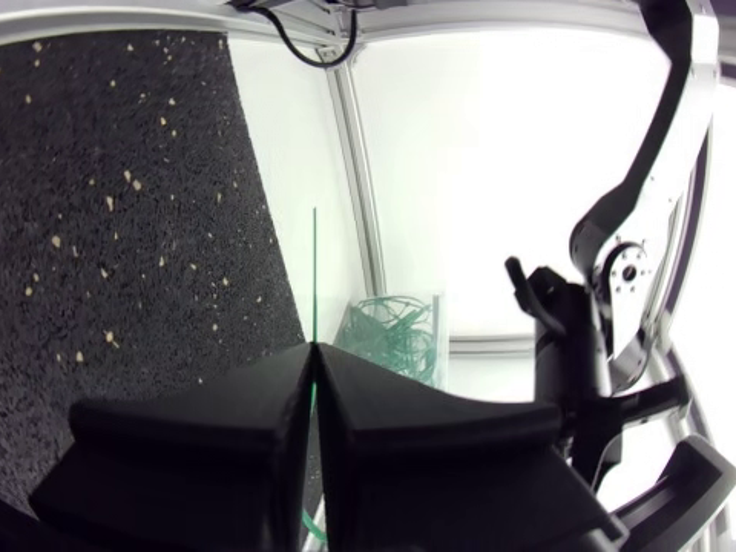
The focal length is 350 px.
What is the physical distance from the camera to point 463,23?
0.449 metres

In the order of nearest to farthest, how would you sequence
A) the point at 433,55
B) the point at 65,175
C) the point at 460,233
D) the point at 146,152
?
the point at 65,175 < the point at 146,152 < the point at 433,55 < the point at 460,233

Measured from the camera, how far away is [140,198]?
0.160 metres

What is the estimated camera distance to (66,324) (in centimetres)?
11.3

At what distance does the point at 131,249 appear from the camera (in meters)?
0.155

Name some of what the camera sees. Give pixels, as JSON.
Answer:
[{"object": "transparent bin", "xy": [397, 333]}]

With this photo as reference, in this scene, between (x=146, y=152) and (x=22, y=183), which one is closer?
(x=22, y=183)

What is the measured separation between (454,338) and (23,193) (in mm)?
869

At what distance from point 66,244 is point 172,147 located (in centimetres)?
9.8

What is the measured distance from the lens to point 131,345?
0.154 m

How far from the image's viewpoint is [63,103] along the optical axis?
0.101 metres

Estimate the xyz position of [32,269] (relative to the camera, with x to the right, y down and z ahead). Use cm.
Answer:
(-13.9, -0.1, 9.6)

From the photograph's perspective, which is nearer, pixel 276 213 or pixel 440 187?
pixel 276 213

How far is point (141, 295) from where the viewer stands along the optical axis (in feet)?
0.535

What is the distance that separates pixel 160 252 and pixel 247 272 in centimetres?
10.1

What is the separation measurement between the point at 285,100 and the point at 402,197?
14.26 inches

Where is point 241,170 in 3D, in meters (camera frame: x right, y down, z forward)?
(-0.103, -0.087, 0.265)

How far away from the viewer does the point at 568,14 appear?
15.56 inches
